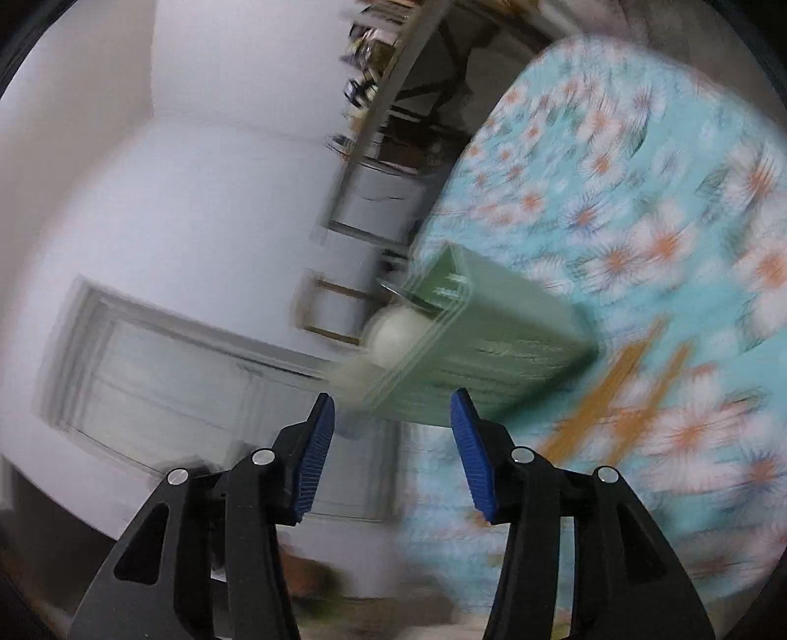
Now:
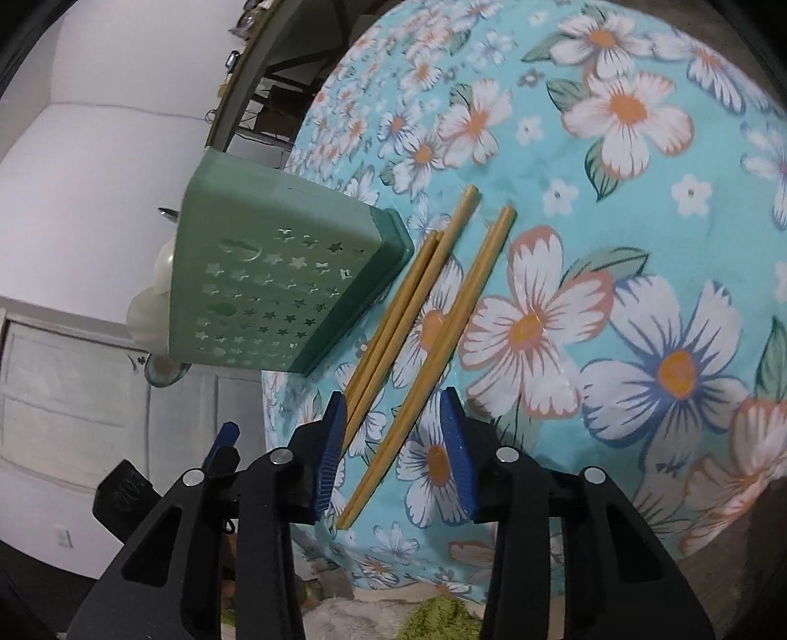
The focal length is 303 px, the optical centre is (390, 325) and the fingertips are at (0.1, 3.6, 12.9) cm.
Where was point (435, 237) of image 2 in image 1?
[628, 349]
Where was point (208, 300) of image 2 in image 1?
[431, 378]
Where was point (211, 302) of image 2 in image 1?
[433, 379]
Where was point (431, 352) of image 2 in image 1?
[623, 440]
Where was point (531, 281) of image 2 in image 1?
[696, 403]
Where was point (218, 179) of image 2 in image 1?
[487, 289]
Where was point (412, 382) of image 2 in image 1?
[603, 458]
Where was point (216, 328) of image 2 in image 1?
[424, 397]
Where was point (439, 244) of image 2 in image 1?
[632, 356]
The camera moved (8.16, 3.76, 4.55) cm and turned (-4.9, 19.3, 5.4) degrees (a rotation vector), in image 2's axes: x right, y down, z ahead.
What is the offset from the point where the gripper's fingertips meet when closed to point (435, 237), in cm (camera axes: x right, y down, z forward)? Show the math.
In image 1: (628, 349)
Lens distortion: significant, but it mostly cancels in the depth
Without the rotation = (628, 349) rotated by (4.9, -19.3, -5.4) degrees = (493, 307)
Parallax in y = 307 - 237 = 70 px
Pixels from centre = 307 - 325 = -18 px
Depth = (focal length × move down - pixels from centre × move ahead) / parallax = (303 × 3.76 - (-18) × 4.55) / 70 = (1139.28 - (-81.9)) / 70 = 1221.18 / 70 = 17.4 cm
Right of the camera ≈ 2.7 cm
Down from the camera ≈ -5.2 cm
From the fingertips = (right, down, depth) - fingertips = (2.7, -5.2, 17.4) - (0.1, 3.6, 12.9) = (2.6, -8.8, 4.5) cm
Between the fingers? no
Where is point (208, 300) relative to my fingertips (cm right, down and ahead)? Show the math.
In image 1: (431, 378)
Lens distortion: too large to triangulate
Depth by eye ≈ 17.6 cm
Right of the camera ≈ -12.1 cm
Down from the camera ≈ -1.7 cm
From the fingertips = (right, down, depth) - fingertips = (-12.1, -1.7, 17.6) - (0.1, 3.6, 12.9) = (-12.2, -5.3, 4.7) cm
Between the fingers? no
